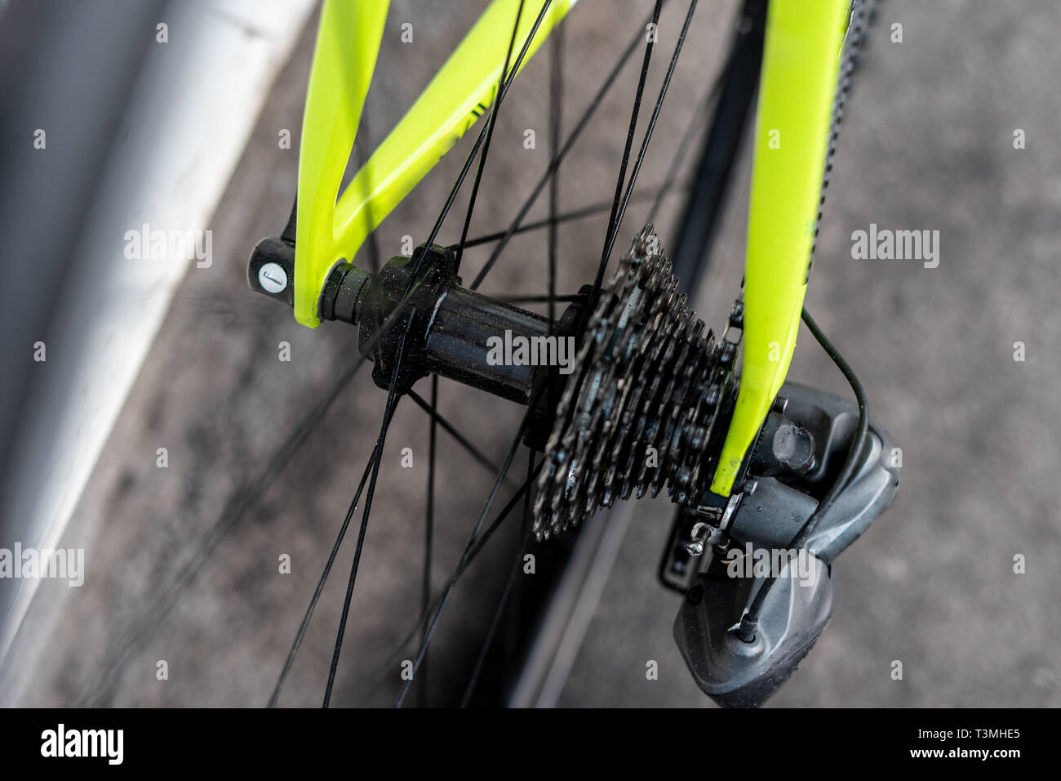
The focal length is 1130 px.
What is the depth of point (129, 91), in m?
0.49
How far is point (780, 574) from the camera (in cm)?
37.7
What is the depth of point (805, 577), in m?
0.39
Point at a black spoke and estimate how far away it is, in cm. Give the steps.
Location: (366, 512)
Opposite edges: (325, 707), (410, 318)
Span in pixels = sqrt((410 - 325)**2 + (707 - 318)**2) = 398 px
Actual span ~ 12.5 cm
Distance = focal length * actual span / span in pixels = 1130 * 12.5 / 398 = 35.5 cm
